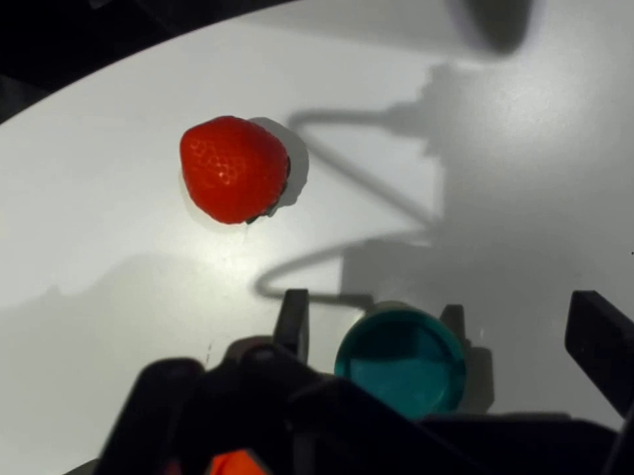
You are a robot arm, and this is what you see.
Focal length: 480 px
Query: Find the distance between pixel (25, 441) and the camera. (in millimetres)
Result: 260 mm from the camera.
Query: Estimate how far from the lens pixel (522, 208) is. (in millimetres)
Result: It's about 228 mm away.
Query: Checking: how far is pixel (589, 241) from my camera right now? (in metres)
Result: That's 0.23 m.
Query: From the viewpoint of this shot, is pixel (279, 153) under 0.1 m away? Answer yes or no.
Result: no
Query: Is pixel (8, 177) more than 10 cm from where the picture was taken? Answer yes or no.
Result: yes
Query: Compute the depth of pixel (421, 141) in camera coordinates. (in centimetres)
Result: That's 23 cm.
